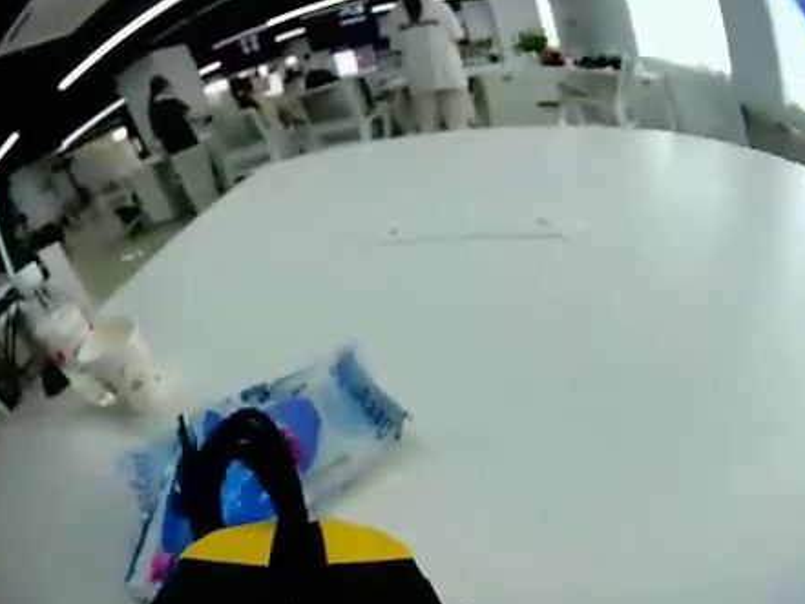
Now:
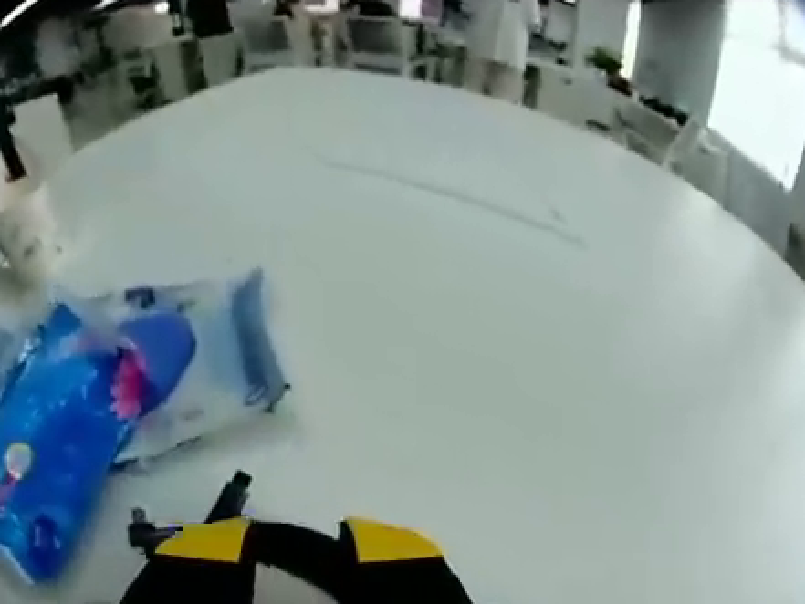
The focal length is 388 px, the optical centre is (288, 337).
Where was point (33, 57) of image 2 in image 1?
[14, 210]
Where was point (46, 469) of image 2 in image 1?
hidden
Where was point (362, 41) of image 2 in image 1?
[317, 112]
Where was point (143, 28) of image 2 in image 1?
[109, 159]
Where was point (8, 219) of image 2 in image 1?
[113, 359]
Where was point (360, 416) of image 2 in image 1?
[459, 422]
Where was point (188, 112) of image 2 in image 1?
[211, 228]
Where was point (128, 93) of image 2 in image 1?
[117, 225]
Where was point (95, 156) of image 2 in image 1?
[147, 288]
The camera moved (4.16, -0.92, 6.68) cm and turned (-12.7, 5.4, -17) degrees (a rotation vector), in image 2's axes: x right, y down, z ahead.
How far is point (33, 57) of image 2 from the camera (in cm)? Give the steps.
Same point in image 1: (14, 210)
Lens distortion: too large to triangulate
Depth by eye ≈ 289.1 cm
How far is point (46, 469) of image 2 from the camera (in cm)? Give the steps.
Same point in image 1: hidden, so can't triangulate
Depth by eye ≈ 15.2 cm
